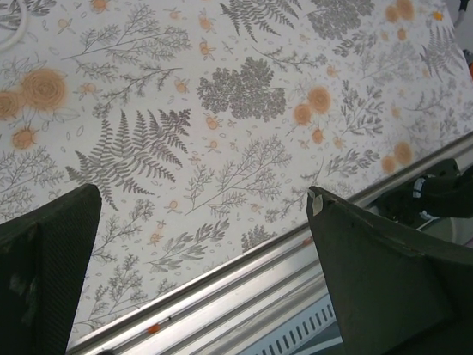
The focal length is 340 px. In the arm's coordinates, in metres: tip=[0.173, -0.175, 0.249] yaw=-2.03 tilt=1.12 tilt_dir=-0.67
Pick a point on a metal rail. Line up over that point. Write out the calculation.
Metal rail: pixel (271, 294)
Going straight down, the gripper lands at: (118, 207)
Gap right in the picture ≈ 0.195 m
Gap up in the picture ≈ -0.104 m
Picture right, in the arm's axes = (cos(yaw), sin(yaw)) = (cos(-2.03), sin(-2.03)) = (-0.443, -0.896)
Picture up, in the arm's axes = (-sin(yaw), cos(yaw)) = (0.896, -0.443)
Move = gap right × picture right + gap up × picture up = 0.195 × (-0.443, -0.896) + (-0.104) × (0.896, -0.443) = (-0.180, -0.129) m
Goal = tip + move = (0.173, -0.175) + (-0.180, -0.129) = (-0.007, -0.304) m
Distance to move = √((-0.180)² + (-0.129)²) = 0.221 m
Lined up before the move (within 0.02 m)? 0.221 ≥ 0.02, so no
